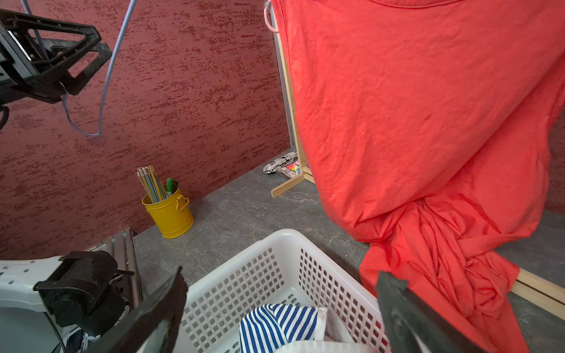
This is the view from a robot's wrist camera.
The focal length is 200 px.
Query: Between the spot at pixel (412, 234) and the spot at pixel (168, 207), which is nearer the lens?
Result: The spot at pixel (412, 234)
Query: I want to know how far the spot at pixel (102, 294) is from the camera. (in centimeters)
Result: Approximately 34.2 cm
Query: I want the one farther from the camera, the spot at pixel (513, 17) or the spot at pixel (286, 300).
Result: The spot at pixel (286, 300)
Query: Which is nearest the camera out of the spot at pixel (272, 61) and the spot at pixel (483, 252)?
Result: The spot at pixel (483, 252)
